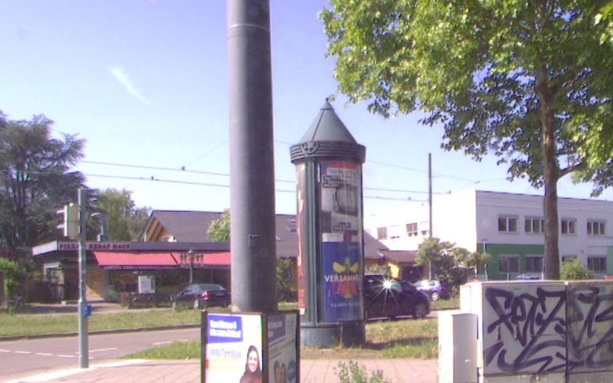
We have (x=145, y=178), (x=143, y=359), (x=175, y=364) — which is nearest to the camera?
(x=175, y=364)

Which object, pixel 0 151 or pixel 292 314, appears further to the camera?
pixel 0 151

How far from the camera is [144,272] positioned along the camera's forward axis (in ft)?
166

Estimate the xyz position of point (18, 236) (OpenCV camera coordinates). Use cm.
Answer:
(-2843, 472, 7668)

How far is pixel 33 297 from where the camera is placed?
49.7m

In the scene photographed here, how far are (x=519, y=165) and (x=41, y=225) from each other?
204 feet

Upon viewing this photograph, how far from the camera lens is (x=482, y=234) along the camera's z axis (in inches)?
2557

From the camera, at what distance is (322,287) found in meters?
15.4

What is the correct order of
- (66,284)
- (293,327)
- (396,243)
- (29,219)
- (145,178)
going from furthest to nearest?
(396,243), (29,219), (66,284), (145,178), (293,327)

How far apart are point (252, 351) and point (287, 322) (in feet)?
1.44

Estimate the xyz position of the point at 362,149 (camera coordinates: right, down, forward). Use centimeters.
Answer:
(129, -90, 1595)

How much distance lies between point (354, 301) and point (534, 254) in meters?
57.0

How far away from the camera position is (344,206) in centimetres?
1566

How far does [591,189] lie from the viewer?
27.6 m

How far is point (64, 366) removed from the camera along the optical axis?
14.0 meters

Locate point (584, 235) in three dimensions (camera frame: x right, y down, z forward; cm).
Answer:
(2974, 425, 7176)

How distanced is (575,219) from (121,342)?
2465 inches

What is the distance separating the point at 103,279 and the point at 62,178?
25559 millimetres

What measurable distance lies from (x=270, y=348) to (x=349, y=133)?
39.0ft

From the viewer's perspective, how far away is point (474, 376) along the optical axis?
814 cm

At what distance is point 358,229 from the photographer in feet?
52.0

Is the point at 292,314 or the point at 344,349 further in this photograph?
the point at 344,349

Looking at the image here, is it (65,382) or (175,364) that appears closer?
(65,382)
